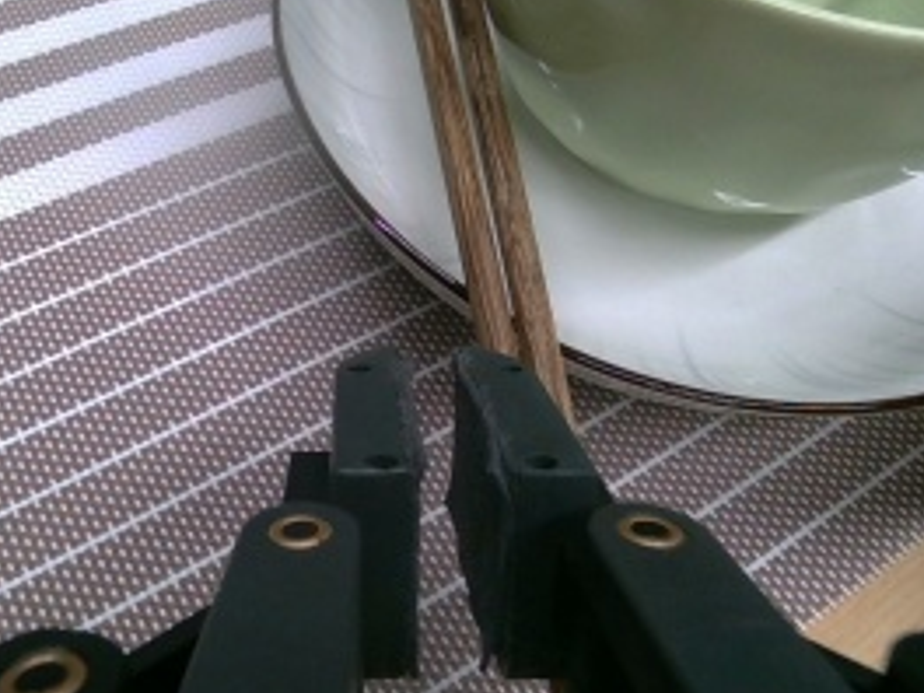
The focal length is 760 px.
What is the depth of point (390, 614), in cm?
7.5
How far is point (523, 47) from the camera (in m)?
0.137
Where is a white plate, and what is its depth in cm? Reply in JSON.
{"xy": [876, 306], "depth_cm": 15.6}
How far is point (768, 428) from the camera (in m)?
0.153
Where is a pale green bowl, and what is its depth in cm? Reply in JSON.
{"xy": [768, 99], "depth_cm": 11.3}
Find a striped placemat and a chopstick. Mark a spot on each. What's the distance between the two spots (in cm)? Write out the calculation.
Striped placemat: at (5, 278), depth ≈ 15.7 cm
Chopstick: at (505, 288), depth ≈ 11.2 cm
Gap in the image plane ≈ 9.5 cm
Depth gap = 15.7 − 11.2 = 4.5 cm
Straight-line distance = √(gap in the image plane² + depth gap²) = √(9.5² + 4.5²) = 10.5 cm
